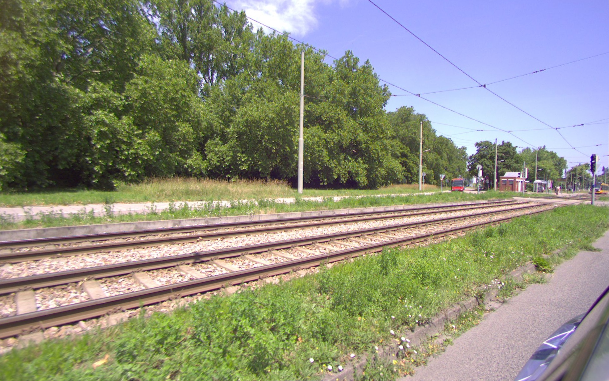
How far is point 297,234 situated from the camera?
8282 millimetres

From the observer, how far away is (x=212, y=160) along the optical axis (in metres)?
39.2

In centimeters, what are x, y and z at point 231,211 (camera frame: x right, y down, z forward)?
(-239, 82, 1089)

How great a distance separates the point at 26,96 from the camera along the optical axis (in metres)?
16.2

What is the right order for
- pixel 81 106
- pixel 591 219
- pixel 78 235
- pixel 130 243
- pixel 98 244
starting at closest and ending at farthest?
pixel 98 244
pixel 130 243
pixel 78 235
pixel 591 219
pixel 81 106

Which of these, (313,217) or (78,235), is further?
(313,217)

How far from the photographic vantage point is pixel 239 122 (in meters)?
38.4

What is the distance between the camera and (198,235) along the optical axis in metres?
7.12

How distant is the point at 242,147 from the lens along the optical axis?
40626mm

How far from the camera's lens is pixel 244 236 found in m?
7.76

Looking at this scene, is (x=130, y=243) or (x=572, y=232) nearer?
(x=130, y=243)

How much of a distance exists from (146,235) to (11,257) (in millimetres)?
2871

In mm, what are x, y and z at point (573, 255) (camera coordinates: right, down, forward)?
(6012, 1457, 6940)

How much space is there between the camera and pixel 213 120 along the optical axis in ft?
115

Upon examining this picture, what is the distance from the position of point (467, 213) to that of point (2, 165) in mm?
22610

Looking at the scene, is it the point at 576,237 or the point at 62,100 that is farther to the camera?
the point at 62,100

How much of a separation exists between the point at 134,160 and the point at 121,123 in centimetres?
271

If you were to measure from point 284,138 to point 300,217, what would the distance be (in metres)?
26.2

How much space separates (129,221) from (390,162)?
168 ft

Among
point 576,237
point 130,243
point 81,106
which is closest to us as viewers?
point 130,243

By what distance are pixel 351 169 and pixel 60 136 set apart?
108 feet

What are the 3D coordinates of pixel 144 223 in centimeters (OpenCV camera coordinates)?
(-418, 93, 845)

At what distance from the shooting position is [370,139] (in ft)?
159
